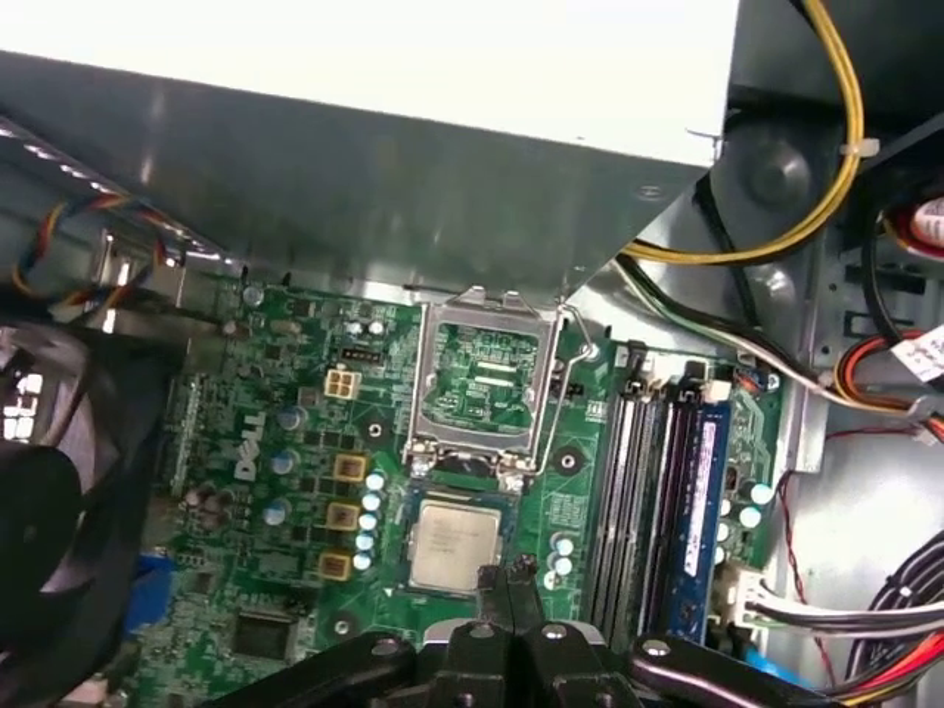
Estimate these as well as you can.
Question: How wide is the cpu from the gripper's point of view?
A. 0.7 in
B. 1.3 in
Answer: B

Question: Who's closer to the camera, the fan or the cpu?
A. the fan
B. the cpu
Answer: A

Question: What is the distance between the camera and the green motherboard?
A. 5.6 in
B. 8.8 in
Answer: B

